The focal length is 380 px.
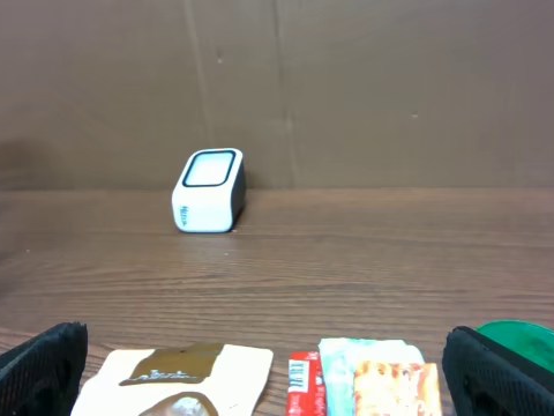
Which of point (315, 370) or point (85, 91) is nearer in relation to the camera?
point (315, 370)

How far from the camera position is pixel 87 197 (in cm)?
73.7

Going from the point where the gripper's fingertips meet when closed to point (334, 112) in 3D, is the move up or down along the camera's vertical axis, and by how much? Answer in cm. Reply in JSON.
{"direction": "up", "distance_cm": 18.2}

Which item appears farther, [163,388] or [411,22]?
[411,22]

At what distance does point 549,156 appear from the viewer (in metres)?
0.53

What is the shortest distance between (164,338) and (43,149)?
2.025 ft

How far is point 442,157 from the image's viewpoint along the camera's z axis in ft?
1.86

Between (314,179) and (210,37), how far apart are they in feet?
0.92

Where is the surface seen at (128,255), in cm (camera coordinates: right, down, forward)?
(-20.4, 6.6, 50.9)

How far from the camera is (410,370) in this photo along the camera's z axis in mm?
242

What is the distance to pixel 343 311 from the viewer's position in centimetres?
36.5

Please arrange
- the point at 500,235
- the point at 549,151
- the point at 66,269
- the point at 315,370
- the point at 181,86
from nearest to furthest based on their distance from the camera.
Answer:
the point at 315,370 → the point at 500,235 → the point at 66,269 → the point at 549,151 → the point at 181,86

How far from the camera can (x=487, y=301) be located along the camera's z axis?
35.6cm

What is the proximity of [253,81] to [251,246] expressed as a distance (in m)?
0.27

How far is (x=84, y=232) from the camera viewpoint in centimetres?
58.9

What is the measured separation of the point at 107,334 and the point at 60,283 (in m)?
0.14

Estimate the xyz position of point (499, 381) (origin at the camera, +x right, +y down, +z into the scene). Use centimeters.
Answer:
(4.4, 3.4, 7.4)

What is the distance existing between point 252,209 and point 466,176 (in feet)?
1.08

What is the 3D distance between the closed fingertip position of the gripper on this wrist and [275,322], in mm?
278

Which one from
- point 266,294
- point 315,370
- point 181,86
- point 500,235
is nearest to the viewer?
point 315,370

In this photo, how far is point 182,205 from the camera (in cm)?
53.1

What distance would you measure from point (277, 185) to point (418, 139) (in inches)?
9.46

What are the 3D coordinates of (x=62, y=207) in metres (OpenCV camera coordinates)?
(-0.409, -0.001, 0.700)

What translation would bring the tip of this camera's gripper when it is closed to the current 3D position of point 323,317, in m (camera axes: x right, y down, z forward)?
(0.047, 0.070, 0.266)

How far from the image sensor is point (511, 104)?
51.5 centimetres

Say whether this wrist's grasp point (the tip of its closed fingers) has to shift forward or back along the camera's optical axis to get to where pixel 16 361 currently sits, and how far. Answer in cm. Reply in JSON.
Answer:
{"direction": "back", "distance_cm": 2.5}

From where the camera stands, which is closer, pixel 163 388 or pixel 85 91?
pixel 163 388
